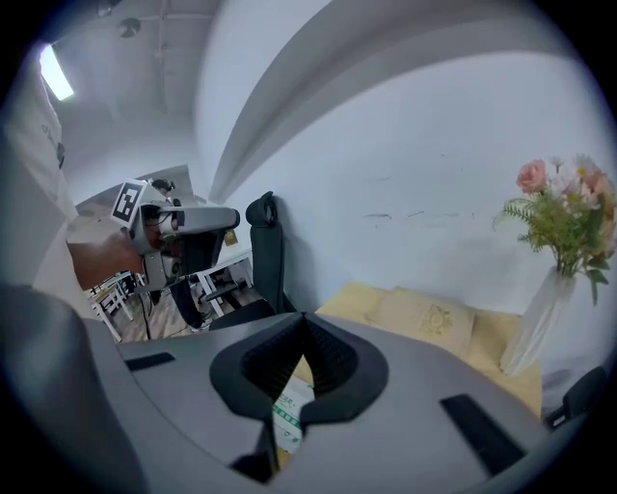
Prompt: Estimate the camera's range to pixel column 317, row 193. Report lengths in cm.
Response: 54.1 cm

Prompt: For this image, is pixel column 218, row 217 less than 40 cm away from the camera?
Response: Yes

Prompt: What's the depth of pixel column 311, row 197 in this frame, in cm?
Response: 57.2 cm

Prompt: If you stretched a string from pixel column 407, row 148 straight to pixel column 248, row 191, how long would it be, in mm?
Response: 1059 mm

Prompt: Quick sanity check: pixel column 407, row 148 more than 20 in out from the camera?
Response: No

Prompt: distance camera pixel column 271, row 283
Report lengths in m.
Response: 0.736 m

